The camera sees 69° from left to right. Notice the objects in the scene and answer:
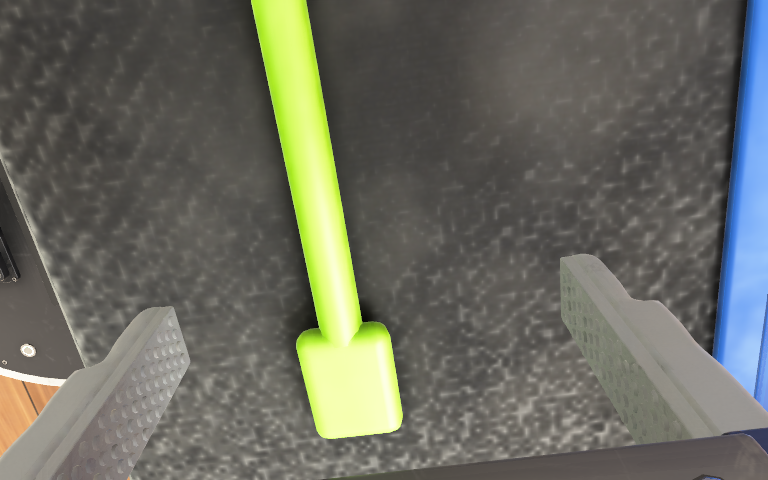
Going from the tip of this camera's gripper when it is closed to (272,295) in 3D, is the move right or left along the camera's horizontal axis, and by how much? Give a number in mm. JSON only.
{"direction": "left", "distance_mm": 37}

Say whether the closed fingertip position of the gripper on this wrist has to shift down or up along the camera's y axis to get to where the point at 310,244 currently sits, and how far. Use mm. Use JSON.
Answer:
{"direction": "up", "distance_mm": 19}

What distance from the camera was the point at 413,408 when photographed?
23.0 cm

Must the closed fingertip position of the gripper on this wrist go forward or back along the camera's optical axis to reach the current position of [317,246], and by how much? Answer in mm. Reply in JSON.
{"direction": "forward", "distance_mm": 22}

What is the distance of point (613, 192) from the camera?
0.639 feet

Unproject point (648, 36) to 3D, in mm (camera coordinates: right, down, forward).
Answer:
(83, -64, 175)

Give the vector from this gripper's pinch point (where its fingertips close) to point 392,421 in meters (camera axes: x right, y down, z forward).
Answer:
(0.008, 0.049, 0.052)

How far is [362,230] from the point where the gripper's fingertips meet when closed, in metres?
0.044

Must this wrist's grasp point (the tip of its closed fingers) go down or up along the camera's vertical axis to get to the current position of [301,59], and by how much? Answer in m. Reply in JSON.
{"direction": "up", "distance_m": 0.074}

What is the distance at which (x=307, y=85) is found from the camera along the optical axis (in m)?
0.168

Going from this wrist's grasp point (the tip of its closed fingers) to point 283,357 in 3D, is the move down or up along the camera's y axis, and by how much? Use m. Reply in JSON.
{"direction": "down", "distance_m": 0.025}

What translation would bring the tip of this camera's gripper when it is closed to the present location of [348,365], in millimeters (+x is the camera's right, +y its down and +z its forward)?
(-8, 25, 40)

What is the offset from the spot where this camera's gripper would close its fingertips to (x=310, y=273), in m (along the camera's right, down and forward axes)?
(-0.021, -0.009, 0.029)

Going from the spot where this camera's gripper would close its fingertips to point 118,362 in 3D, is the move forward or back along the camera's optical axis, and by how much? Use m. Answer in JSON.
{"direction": "back", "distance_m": 0.028}

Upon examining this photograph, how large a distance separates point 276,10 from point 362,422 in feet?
0.486

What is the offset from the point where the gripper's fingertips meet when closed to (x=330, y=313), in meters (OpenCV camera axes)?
(-0.014, 0.005, 0.032)

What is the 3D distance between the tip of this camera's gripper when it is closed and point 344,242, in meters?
0.034

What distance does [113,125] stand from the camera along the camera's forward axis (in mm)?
186
